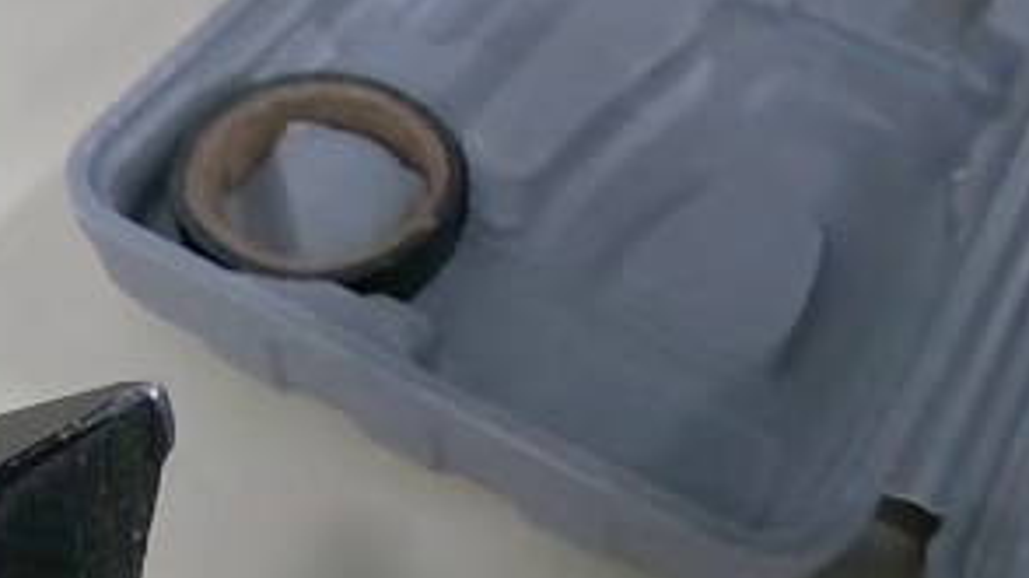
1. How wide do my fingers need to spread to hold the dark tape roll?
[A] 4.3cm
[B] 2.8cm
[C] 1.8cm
A
